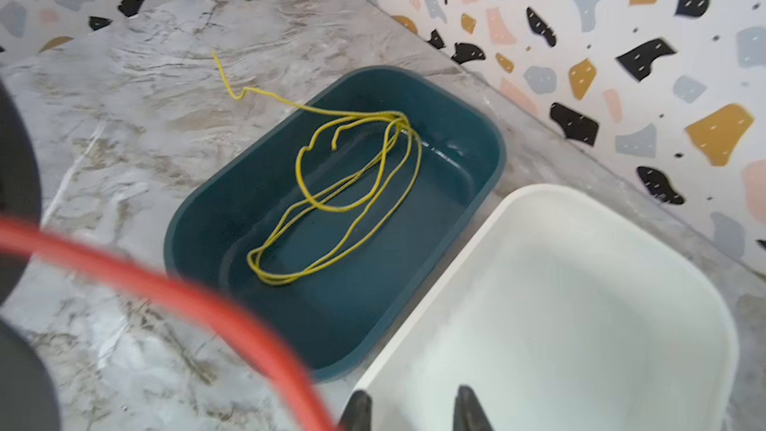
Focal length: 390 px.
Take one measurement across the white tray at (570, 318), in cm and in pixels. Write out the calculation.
Real span ~ 21.1 cm
Edge pixels: (374, 361), (736, 361)
Apparent span = 736 - 374 = 362 px
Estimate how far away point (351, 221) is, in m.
0.340
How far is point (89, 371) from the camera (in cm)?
27.2
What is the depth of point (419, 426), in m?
0.260
